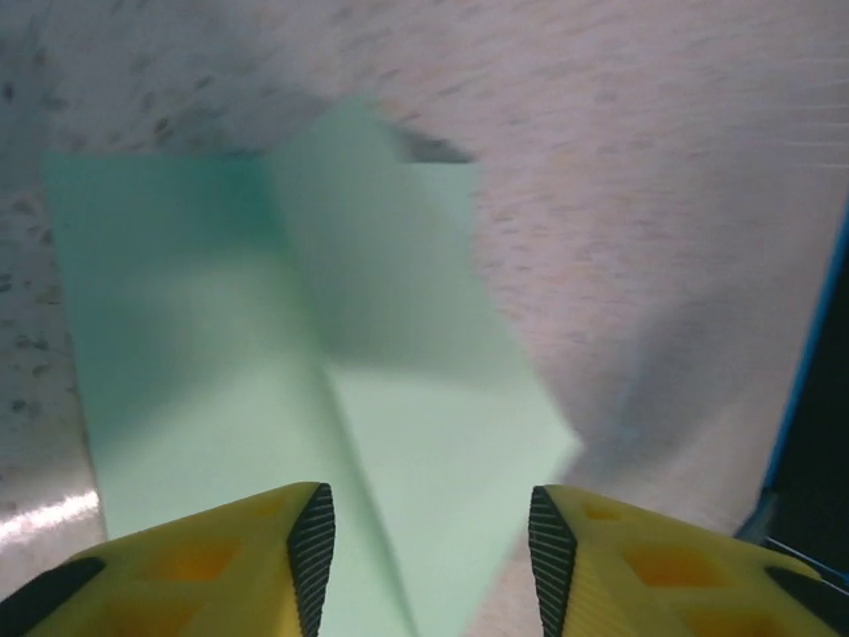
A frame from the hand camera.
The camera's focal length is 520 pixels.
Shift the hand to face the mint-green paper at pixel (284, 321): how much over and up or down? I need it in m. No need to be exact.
Left 0.03 m, up 0.02 m

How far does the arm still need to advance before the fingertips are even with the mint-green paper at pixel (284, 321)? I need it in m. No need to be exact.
0.03 m

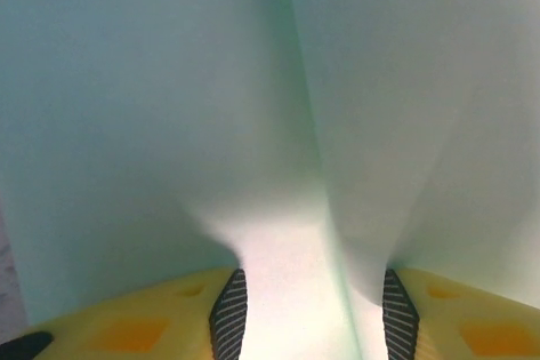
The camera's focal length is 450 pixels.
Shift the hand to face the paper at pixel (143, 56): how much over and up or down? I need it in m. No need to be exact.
Left 0.02 m, up 0.05 m

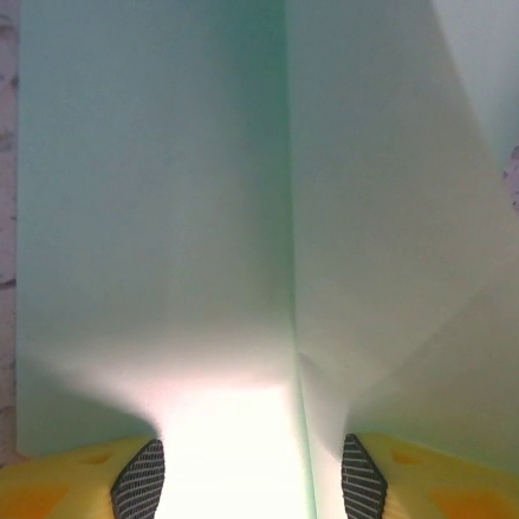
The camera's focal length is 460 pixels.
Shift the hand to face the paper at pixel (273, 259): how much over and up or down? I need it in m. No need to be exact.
Right 0.00 m, up 0.04 m

